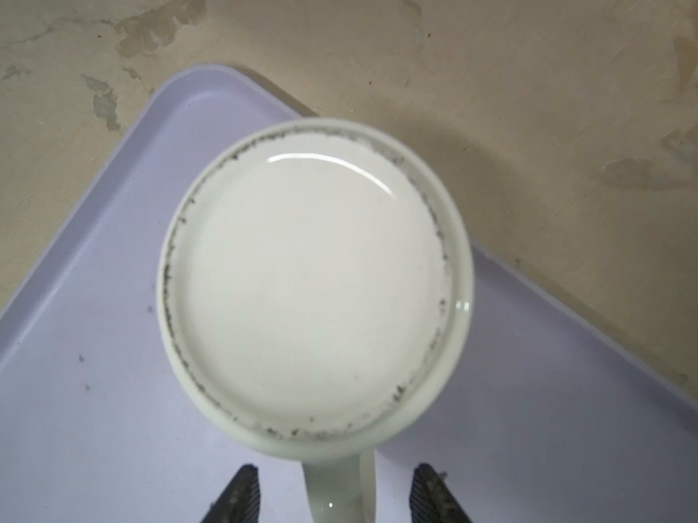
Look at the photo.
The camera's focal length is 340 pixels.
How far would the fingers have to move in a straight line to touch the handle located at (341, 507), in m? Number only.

0.005

